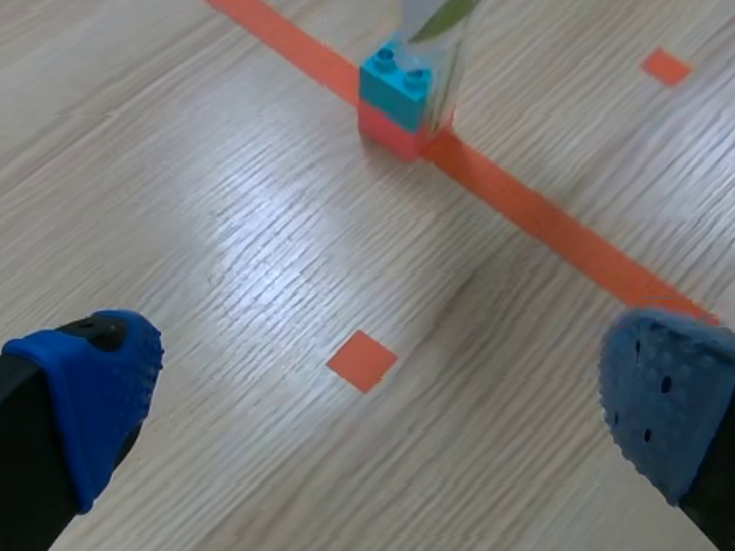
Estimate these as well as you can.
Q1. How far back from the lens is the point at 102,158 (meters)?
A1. The point at 102,158 is at a depth of 0.293 meters.

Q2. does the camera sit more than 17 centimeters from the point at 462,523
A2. Yes

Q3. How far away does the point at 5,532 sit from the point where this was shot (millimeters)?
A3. The point at 5,532 has a depth from the camera of 80 millimeters.

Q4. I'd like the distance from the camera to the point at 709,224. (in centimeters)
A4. The point at 709,224 lies at roughly 28.6 centimeters from the camera.

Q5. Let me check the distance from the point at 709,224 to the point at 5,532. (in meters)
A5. Measured point to point, the point at 709,224 and the point at 5,532 are 0.288 meters apart.

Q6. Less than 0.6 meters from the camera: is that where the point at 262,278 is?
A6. Yes

